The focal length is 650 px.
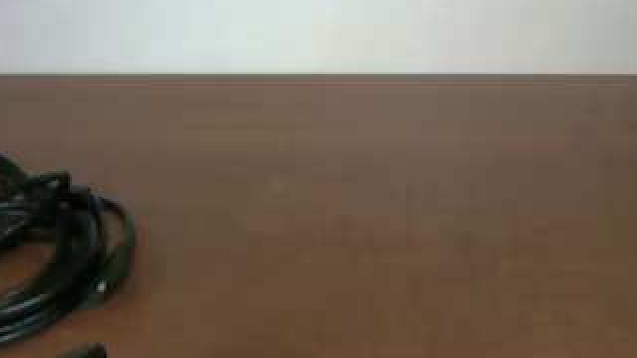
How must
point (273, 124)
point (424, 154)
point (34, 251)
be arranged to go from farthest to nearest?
point (273, 124) > point (424, 154) > point (34, 251)

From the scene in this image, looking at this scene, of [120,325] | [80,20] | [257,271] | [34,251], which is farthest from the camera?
[80,20]

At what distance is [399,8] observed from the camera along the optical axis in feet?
1.95

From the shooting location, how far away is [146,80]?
674 millimetres

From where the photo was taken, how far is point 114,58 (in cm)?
68.9

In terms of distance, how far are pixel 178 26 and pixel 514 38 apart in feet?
1.06

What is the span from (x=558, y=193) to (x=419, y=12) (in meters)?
0.24

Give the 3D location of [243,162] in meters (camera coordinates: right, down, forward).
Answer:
(-0.055, -0.013, 0.512)

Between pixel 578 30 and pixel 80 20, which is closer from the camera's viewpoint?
pixel 578 30

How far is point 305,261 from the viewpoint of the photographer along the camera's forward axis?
1.309 ft

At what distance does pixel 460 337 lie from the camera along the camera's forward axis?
12.93 inches

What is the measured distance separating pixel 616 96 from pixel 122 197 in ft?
1.35

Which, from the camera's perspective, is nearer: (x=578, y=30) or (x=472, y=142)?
(x=472, y=142)

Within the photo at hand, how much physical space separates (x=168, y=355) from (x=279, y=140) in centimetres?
22.9

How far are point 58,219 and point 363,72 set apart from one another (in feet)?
1.03

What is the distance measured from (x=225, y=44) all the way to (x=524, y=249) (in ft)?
1.27

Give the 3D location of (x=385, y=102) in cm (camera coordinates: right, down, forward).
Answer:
(6.1, -6.9, 57.8)

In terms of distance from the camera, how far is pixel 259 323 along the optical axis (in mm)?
359

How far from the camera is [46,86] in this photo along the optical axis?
0.69 meters

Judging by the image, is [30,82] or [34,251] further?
[30,82]

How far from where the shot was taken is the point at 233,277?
0.40 meters

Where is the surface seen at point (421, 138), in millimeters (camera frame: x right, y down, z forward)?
(83, -33, 512)

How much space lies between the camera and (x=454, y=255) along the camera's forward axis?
38.5 cm
